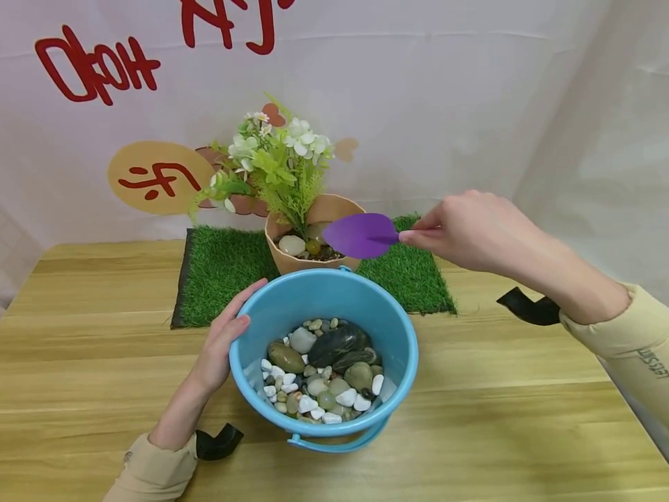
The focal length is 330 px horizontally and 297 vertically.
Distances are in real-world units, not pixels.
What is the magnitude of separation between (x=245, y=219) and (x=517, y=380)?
0.587m

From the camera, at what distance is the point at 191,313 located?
21.87 inches

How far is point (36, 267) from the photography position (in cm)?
59.8

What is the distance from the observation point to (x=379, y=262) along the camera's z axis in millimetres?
664

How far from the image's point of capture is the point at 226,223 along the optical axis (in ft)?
2.236

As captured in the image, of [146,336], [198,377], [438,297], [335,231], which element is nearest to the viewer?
[198,377]

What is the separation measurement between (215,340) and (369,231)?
0.790ft

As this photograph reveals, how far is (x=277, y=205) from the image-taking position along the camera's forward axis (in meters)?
0.502

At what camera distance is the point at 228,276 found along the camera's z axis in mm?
615

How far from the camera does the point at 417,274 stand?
648 millimetres

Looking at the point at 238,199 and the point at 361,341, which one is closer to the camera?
the point at 361,341

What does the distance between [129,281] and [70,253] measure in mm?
166

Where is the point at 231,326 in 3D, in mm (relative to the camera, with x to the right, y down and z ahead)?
(-114, 93, 353)

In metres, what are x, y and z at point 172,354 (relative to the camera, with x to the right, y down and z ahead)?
(-0.265, 0.187, 0.516)

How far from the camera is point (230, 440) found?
379mm

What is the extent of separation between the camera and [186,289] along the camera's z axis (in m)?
0.585

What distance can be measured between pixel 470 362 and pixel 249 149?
0.503 meters

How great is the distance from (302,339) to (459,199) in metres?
0.308

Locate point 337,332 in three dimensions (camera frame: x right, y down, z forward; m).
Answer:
(0.004, 0.131, 0.474)

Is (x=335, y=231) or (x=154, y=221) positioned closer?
(x=335, y=231)

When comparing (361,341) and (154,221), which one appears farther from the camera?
(154,221)

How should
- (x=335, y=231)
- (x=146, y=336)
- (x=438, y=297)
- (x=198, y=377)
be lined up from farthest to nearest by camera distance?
(x=438, y=297), (x=146, y=336), (x=335, y=231), (x=198, y=377)

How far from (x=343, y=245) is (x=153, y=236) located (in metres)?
0.466
